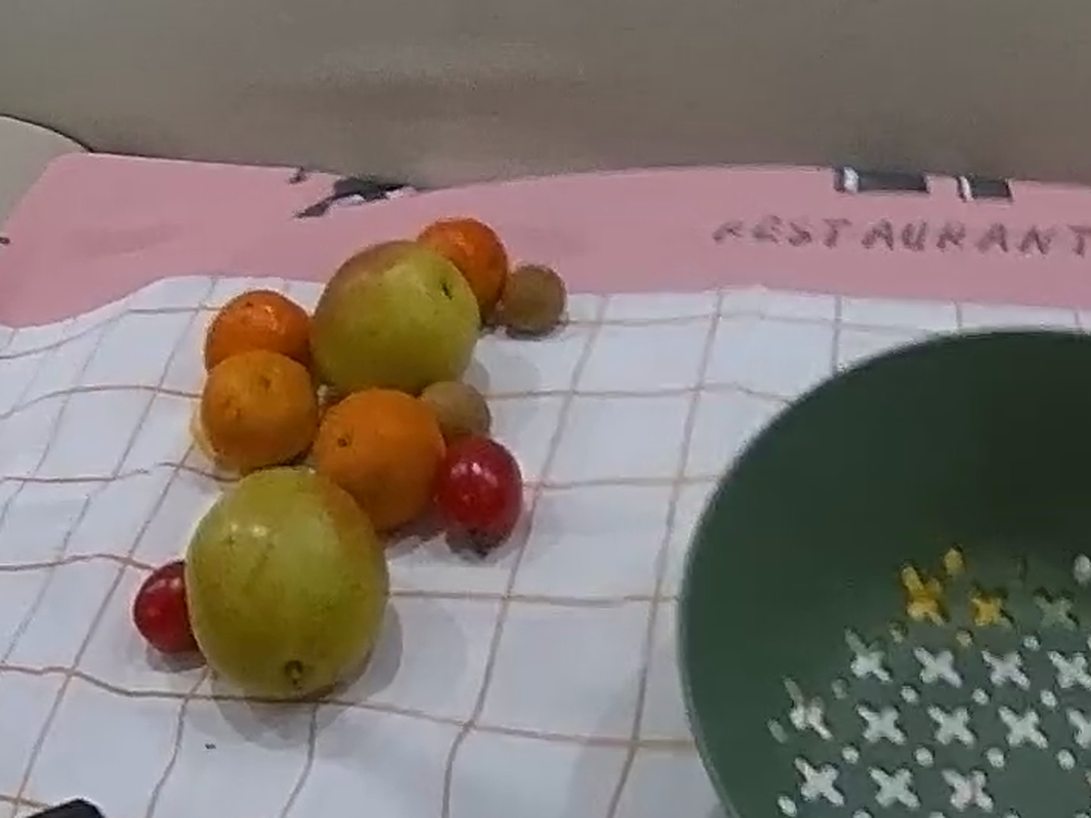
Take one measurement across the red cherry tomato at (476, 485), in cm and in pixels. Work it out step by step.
Physical size ≈ 3.2 cm
Edge pixels: (448, 457), (516, 525)
Size in pixels = √((516 - 448)² + (525 - 457)²) = 96 px
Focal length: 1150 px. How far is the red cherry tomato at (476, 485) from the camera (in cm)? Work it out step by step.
Distance from the camera = focal length · physical size / size in pixels = 1150 · 3.2 / 96 = 38.3 cm
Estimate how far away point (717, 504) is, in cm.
26.7
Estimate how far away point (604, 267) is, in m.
0.49
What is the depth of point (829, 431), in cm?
29.7
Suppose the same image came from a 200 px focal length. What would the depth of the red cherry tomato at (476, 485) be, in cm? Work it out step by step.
Distance from the camera = focal length · physical size / size in pixels = 200 · 3.2 / 96 = 6.7 cm
